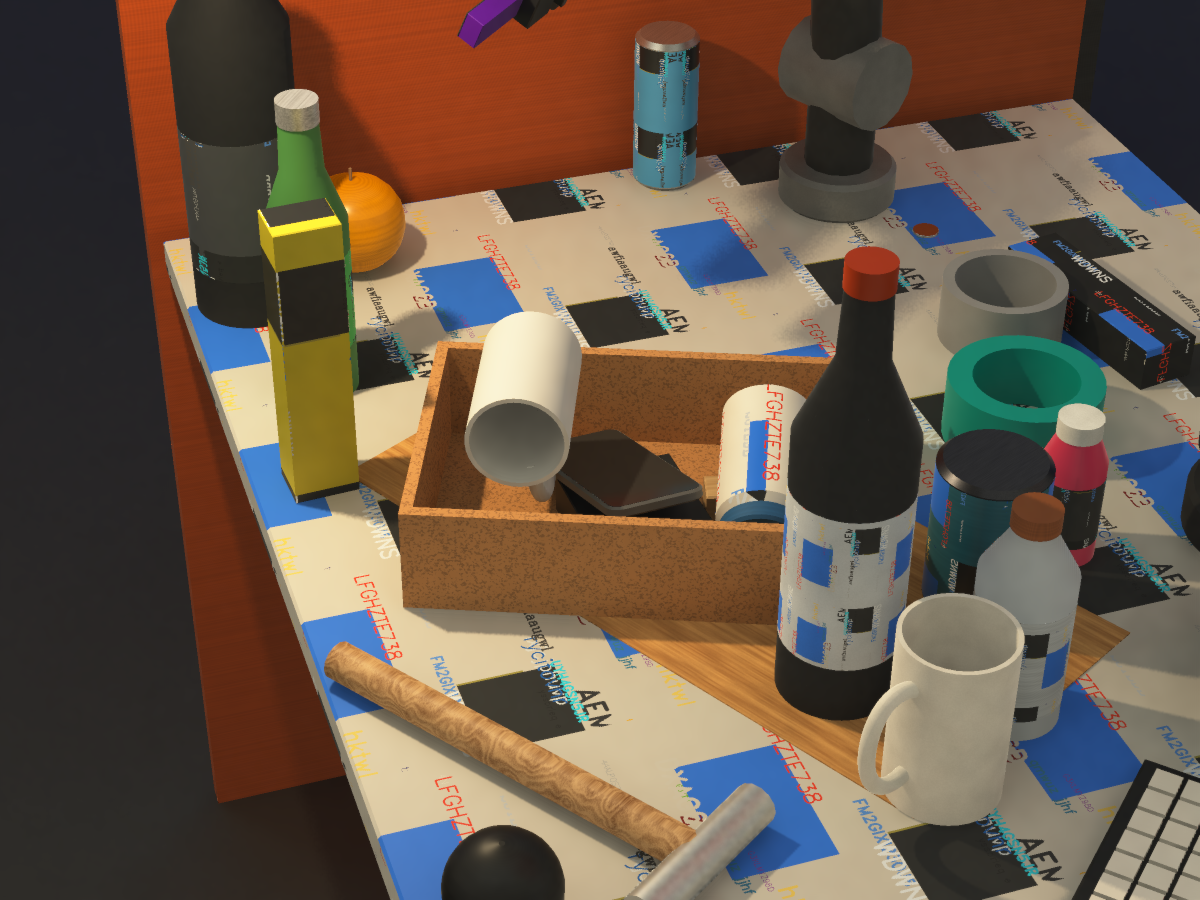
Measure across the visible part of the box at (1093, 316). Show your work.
Real size: about 5.6 cm
Edges: (1076, 339), (1120, 281)
Size in pixels = sqrt((1120 - 1076)^2 + (339 - 281)^2) = 73 px
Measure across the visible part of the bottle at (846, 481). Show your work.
Real size: about 7.4 cm
Edges: (787, 476), (917, 489)
Size in pixels = sqrt((917 - 787)^2 + (489 - 476)^2) = 131 px
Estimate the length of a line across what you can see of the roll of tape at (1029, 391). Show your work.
Real size: about 10.9 cm
Edges: (946, 385), (1104, 397)
Size in pixels = sqrt((1104 - 946)^2 + (397 - 385)^2) = 158 px
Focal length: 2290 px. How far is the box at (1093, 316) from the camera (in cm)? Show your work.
Distance from the camera = focal length * real size / size in pixels = 2290 * 5.6 / 73 = 175.7 cm
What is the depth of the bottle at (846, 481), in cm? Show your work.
Distance from the camera = focal length * real size / size in pixels = 2290 * 7.4 / 131 = 129.4 cm
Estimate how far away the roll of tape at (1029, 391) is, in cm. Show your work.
Distance from the camera = focal length * real size / size in pixels = 2290 * 10.9 / 158 = 158.0 cm
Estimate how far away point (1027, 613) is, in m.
1.318
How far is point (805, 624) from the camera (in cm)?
135.7
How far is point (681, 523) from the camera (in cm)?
142.5
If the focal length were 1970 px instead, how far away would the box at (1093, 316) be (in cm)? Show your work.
Distance from the camera = focal length * real size / size in pixels = 1970 * 5.6 / 73 = 151.1 cm
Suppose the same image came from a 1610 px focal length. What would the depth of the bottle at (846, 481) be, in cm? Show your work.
Distance from the camera = focal length * real size / size in pixels = 1610 * 7.4 / 131 = 90.9 cm
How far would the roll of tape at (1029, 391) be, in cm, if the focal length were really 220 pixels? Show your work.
Distance from the camera = focal length * real size / size in pixels = 220 * 10.9 / 158 = 15.2 cm
